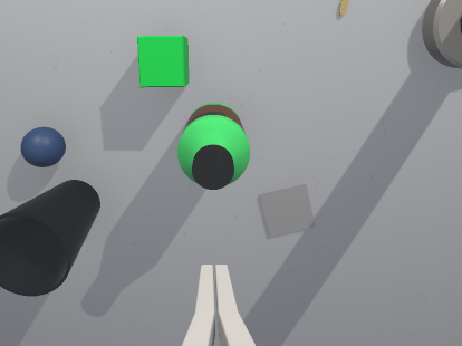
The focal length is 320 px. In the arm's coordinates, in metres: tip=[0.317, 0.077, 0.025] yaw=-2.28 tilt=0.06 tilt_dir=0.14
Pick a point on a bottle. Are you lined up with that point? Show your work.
Bottle: pixel (213, 143)
Where the gripper would land: (215, 184)
Offset right in the picture ≈ -0.002 m
Offset up in the picture ≈ 0.025 m
Picture right, in the arm's axes = (cos(yaw), sin(yaw)) = (cos(-2.28), sin(-2.28)) = (-0.651, -0.759)
Picture up, in the arm's axes = (-sin(yaw), cos(yaw)) = (0.759, -0.651)
Move = offset right × picture right + offset up × picture up = -0.002 × (-0.651, -0.759) + 0.025 × (0.759, -0.651) = (0.020, -0.015) m
Target = tip + move = (0.317, 0.077) + (0.020, -0.015) = (0.337, 0.062) m
Length of the move = √(0.020² + (-0.015)²) = 0.025 m
Lined up (within 0.02 m)? 0.025 ≥ 0.02, so no
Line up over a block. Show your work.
Block: pixel (163, 60)
Where the gripper would land: (215, 184)
Offset right in the picture ≈ -0.046 m
Offset up in the picture ≈ 0.084 m
Picture right, in the arm's axes = (cos(yaw), sin(yaw)) = (cos(-2.28), sin(-2.28)) = (-0.651, -0.759)
Picture up, in the arm's axes = (-sin(yaw), cos(yaw)) = (0.759, -0.651)
Move = offset right × picture right + offset up × picture up = -0.046 × (-0.651, -0.759) + 0.084 × (0.759, -0.651) = (0.094, -0.020) m
Target = tip + move = (0.317, 0.077) + (0.094, -0.020) = (0.411, 0.057) m
Length of the move = √(0.094² + (-0.020)²) = 0.096 m
Lined up to begin with (within 0.02 m)? 0.096 ≥ 0.02, so no
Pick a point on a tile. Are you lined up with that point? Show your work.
Tile: pixel (287, 210)
Where the gripper would land: (215, 184)
Offset right in the picture ≈ 0.080 m
Offset up in the picture ≈ -0.084 m
Picture right, in the arm's axes = (cos(yaw), sin(yaw)) = (cos(-2.28), sin(-2.28)) = (-0.651, -0.759)
Picture up, in the arm's axes = (-sin(yaw), cos(yaw)) = (0.759, -0.651)
Move = offset right × picture right + offset up × picture up = 0.080 × (-0.651, -0.759) + (-0.084) × (0.759, -0.651) = (-0.116, -0.006) m
Target = tip + move = (0.317, 0.077) + (-0.116, -0.006) = (0.201, 0.071) m
Length of the move = √((-0.116)² + (-0.006)²) = 0.116 m
Lined up (within 0.02 m)? 0.116 ≥ 0.02, so no
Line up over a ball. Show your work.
Ball: pixel (42, 146)
Where the gripper would land: (215, 184)
Offset right in the picture ≈ -0.173 m
Offset up in the picture ≈ 0.003 m
Picture right, in the arm's axes = (cos(yaw), sin(yaw)) = (cos(-2.28), sin(-2.28)) = (-0.651, -0.759)
Picture up, in the arm's axes = (-sin(yaw), cos(yaw)) = (0.759, -0.651)
Move = offset right × picture right + offset up × picture up = -0.173 × (-0.651, -0.759) + 0.003 × (0.759, -0.651) = (0.115, 0.129) m
Target = tip + move = (0.317, 0.077) + (0.115, 0.129) = (0.432, 0.206) m
Length of the move = √(0.115² + 0.129²) = 0.173 m
Lined up to begin with (within 0.02 m)? 0.173 ≥ 0.02, so no
